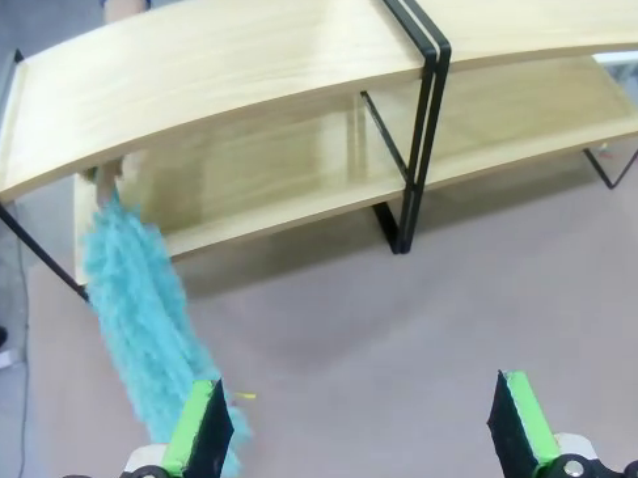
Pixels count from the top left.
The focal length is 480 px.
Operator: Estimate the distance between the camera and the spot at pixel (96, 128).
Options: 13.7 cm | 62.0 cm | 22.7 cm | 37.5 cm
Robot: 37.5 cm
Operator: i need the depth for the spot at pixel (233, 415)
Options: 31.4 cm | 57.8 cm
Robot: 57.8 cm
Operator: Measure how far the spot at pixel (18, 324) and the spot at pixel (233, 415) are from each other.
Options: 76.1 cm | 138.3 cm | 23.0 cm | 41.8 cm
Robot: 138.3 cm
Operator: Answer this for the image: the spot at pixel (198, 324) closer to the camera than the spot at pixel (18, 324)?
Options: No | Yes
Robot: Yes
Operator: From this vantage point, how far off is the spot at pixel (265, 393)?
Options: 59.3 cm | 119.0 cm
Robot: 59.3 cm
